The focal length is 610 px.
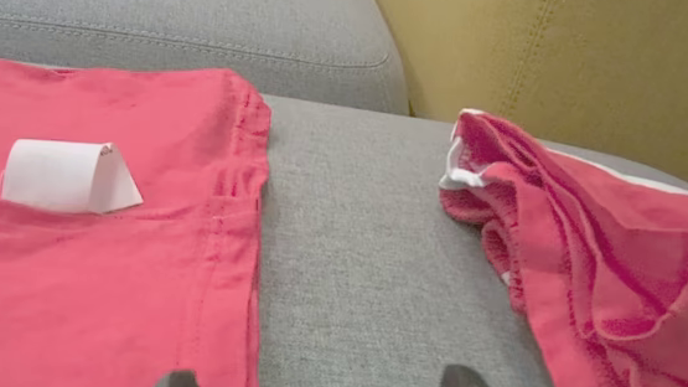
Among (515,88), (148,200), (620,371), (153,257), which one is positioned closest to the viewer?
(620,371)

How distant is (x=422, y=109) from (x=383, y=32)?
0.259 ft

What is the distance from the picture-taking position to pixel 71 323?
15.3 centimetres

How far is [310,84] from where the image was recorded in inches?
21.23

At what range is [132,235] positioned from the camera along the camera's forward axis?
0.189 m

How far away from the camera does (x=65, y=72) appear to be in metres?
0.298

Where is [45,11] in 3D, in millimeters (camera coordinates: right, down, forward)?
(-230, -138, 498)

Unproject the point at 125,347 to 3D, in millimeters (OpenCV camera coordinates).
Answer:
(-55, 38, 148)

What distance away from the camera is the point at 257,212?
20.8 cm

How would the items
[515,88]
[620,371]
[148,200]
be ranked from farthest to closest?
[515,88] > [148,200] > [620,371]

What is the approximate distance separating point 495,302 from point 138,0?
1.383 feet

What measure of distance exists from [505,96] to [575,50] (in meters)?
0.059

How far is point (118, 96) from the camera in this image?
28.5 centimetres

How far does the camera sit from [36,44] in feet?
1.613

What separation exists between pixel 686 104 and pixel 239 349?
481 millimetres

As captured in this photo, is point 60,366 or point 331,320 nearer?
point 60,366

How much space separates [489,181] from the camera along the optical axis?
0.213 metres

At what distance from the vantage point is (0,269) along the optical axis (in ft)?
0.549

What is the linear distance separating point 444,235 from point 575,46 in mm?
303

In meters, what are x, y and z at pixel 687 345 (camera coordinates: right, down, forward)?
(0.087, 0.038, 0.153)

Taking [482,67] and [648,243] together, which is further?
[482,67]

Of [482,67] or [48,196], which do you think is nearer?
[48,196]

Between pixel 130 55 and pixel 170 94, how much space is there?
9.73 inches
